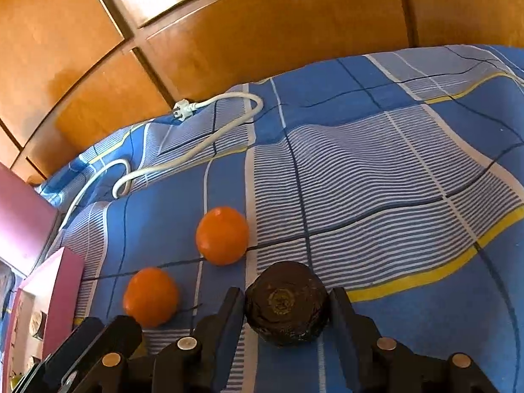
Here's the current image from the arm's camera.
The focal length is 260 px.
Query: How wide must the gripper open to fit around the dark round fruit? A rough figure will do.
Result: Approximately 37 mm.
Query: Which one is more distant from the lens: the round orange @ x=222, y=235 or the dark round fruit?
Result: The round orange.
